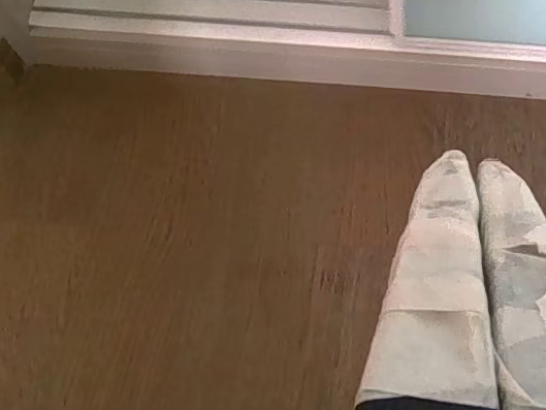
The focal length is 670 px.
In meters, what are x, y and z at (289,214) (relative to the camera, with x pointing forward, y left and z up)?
(0.798, -0.023, -0.010)

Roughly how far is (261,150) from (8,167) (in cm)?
30.6

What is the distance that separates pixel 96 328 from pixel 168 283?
8.9 cm

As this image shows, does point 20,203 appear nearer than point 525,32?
No

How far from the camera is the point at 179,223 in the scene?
0.82 m

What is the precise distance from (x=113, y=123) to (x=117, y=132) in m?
0.01

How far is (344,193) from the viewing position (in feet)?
2.61

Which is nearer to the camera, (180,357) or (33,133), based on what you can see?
(180,357)

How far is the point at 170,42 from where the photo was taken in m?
0.85

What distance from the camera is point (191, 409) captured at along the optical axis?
0.73 metres

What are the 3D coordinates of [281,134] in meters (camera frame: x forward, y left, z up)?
(0.843, -0.014, 0.088)

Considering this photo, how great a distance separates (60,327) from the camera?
78.8 centimetres

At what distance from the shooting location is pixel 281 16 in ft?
2.71

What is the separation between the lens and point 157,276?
0.79 metres

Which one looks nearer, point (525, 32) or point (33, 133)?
point (525, 32)

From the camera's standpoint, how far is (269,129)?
849mm

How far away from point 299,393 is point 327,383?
31 mm

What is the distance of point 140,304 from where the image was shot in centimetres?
78.4

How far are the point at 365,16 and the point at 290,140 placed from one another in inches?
7.03

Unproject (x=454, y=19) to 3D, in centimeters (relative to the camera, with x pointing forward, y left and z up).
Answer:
(73.3, -20.7, 21.3)

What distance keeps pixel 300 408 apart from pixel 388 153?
12.52 inches
